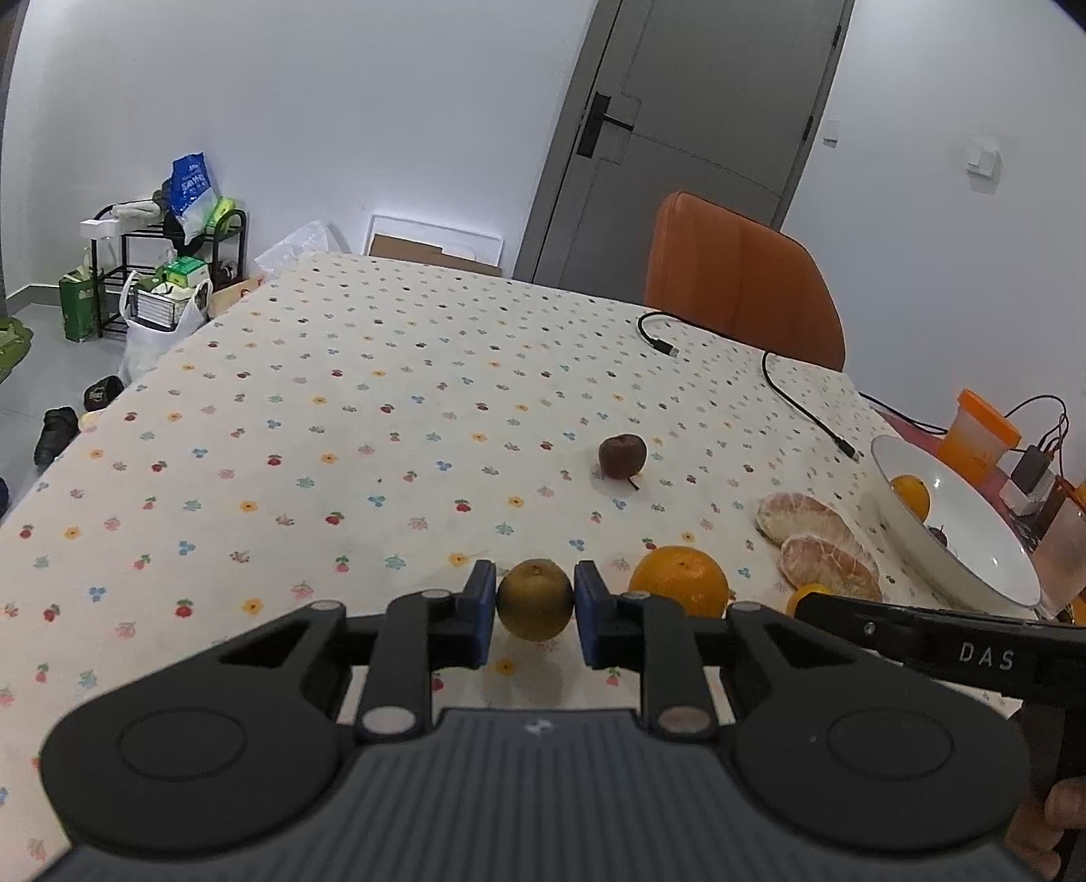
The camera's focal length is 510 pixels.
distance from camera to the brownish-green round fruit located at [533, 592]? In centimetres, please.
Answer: Looking through the camera, the brownish-green round fruit located at [533, 592] is about 13.1 cm away.
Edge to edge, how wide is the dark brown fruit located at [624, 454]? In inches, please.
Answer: The real width of the dark brown fruit located at [624, 454] is roughly 1.0 in.
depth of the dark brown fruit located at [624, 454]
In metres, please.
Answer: The distance from the camera to the dark brown fruit located at [624, 454] is 0.257 m.
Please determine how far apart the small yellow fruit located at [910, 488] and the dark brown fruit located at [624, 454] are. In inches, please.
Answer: The straight-line distance between the small yellow fruit located at [910, 488] and the dark brown fruit located at [624, 454] is 8.9 in.
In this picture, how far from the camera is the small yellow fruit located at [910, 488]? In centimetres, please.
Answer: The small yellow fruit located at [910, 488] is at a depth of 29.0 cm.
